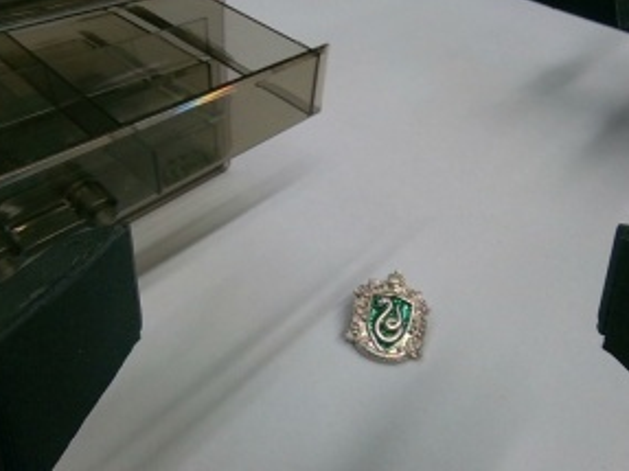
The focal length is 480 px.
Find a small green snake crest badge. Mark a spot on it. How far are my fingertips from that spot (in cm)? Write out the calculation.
Where the fingertips would meet: at (367, 240), depth ≈ 11.4 cm
Small green snake crest badge: at (386, 331), depth ≈ 20.3 cm
Ahead = object depth - fingertip depth = 20.3 - 11.4 = 8.9 cm
Right of the fingertips ≈ 1.6 cm
Down from the fingertips ≈ 4.5 cm
Total distance = sqrt(ahead^2 + right^2 + down^2) = sqrt(8.9^2 + 1.6^2 + 4.5^2) = 10.1 cm
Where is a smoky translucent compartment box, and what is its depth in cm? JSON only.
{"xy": [3, 123], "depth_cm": 17.2}
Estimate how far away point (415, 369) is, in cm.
19.9
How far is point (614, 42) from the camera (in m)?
0.497
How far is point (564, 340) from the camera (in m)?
0.218
